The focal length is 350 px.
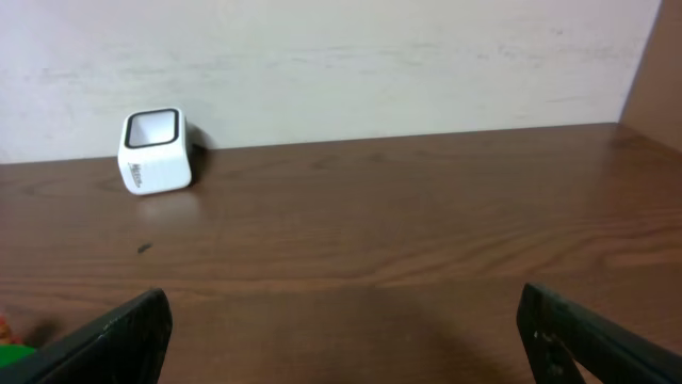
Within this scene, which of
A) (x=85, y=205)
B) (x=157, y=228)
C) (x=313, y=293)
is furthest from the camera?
(x=85, y=205)

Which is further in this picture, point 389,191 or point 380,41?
point 380,41

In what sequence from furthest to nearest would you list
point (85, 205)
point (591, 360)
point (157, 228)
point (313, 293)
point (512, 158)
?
point (512, 158)
point (85, 205)
point (157, 228)
point (313, 293)
point (591, 360)

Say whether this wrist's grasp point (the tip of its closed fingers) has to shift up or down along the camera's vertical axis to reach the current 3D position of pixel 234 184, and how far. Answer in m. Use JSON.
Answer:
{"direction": "up", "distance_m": 0.044}

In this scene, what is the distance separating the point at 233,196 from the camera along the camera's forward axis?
0.473 meters

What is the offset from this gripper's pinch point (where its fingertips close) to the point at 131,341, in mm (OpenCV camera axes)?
(-47, 0, -16)

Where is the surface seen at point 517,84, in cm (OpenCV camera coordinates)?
(30.5, -17.9, 58.4)

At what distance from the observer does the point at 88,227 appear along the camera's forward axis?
1.402ft

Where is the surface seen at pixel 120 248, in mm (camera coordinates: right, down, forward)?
(-247, 65, 391)

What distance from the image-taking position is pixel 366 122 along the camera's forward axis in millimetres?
604

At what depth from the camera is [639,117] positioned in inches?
23.07

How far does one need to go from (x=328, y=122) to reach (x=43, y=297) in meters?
0.441

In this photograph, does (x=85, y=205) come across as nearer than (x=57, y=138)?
Yes

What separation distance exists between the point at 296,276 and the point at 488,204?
0.252 metres

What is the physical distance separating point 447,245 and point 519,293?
83 mm

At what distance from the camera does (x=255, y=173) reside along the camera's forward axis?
52.9 centimetres

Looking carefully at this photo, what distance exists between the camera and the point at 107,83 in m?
0.549

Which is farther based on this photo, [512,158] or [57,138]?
[57,138]

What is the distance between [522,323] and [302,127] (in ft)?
1.782

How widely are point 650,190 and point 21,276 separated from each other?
2.422 feet

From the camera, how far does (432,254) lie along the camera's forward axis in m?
0.356

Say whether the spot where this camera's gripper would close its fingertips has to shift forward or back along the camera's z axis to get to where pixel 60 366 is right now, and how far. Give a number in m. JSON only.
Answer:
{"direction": "back", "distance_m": 0.035}

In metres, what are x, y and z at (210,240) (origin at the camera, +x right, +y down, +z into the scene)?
(-0.145, 0.057, 0.394)

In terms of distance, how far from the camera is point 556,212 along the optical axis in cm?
40.4

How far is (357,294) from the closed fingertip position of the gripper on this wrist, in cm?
22.9

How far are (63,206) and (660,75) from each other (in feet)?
3.012

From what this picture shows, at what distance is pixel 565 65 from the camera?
1.871 ft
